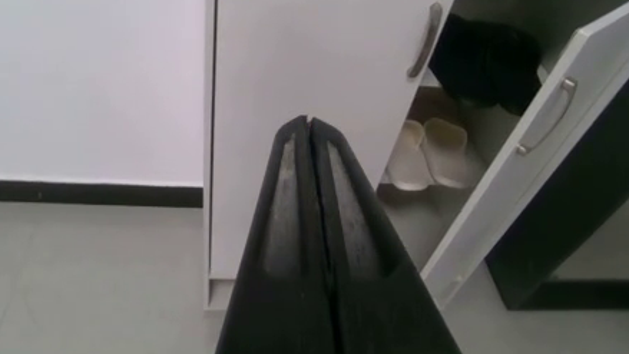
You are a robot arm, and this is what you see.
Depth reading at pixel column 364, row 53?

The camera sees pixel column 364, row 53 at a depth of 51.4 centimeters.

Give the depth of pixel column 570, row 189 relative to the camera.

Relative to the camera, pixel column 570, row 189 sits at a depth of 90.2 centimeters.

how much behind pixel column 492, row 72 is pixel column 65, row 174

The offset in depth of pixel column 65, row 174 relative to pixel column 492, row 72 is 32.0 centimeters.

